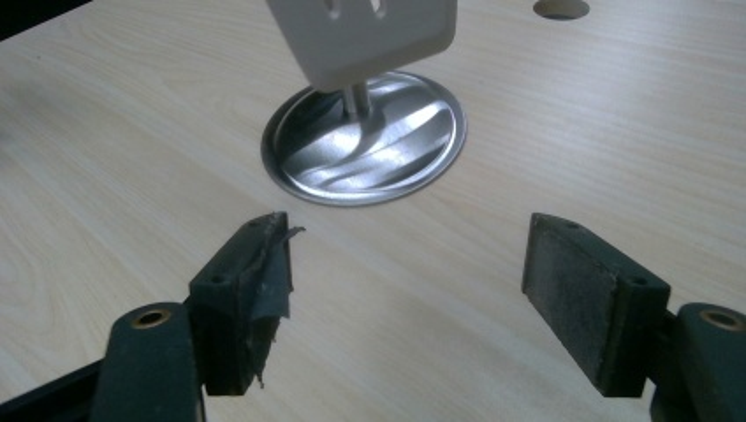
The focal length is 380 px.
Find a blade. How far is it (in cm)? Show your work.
Position in the image: (363, 34)
Opposite edges: (289, 45), (447, 45)
Span in pixels = 447 - 289 = 158 px
Real span: about 5.5 cm
Distance from the camera = focal length * real span / span in pixels = 380 * 5.5 / 158 = 13.2 cm
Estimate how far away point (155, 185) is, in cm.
27.0
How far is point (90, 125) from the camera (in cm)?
32.7
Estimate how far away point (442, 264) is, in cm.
20.5
